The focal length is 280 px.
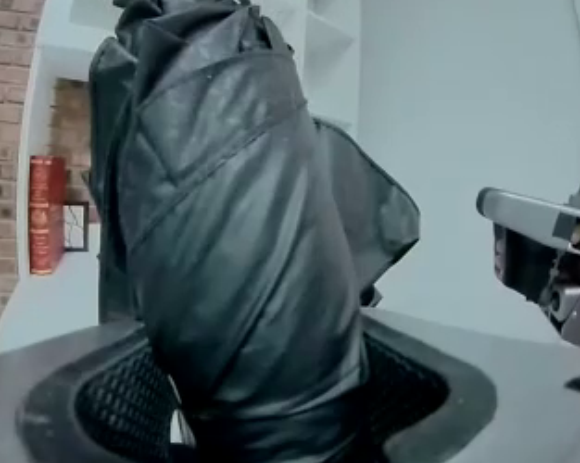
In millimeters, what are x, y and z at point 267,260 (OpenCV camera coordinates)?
(-6, 8, 77)

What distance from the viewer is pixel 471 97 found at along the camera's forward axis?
0.931 m

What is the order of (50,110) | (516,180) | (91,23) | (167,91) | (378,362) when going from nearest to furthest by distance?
1. (167,91)
2. (378,362)
3. (91,23)
4. (50,110)
5. (516,180)

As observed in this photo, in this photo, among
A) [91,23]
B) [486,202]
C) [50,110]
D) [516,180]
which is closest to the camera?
[486,202]

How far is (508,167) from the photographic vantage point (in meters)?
0.878

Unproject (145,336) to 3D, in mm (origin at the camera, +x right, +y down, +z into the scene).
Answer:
(-46, 36, 85)

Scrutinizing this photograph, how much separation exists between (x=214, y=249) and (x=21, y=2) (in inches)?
44.14

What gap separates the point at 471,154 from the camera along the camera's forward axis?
37.97 inches

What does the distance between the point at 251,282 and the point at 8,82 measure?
1031mm

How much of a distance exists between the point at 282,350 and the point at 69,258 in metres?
0.827

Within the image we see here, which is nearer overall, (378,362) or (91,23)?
(378,362)

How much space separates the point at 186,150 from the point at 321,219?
4.6cm

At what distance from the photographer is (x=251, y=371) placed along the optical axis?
8.0 cm

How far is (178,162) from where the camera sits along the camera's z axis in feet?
0.238

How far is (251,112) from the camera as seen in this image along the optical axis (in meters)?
0.079

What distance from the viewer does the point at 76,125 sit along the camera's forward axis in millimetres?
678

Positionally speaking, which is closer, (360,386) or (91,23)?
(360,386)

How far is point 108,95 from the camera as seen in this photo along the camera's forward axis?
0.263 ft

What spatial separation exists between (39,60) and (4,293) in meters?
0.755

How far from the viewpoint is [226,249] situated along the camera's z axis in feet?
0.248

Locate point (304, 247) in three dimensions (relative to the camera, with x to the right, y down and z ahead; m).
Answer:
(0.004, 0.005, 0.083)

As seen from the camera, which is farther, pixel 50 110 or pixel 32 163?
pixel 50 110

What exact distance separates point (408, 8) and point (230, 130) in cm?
152.9
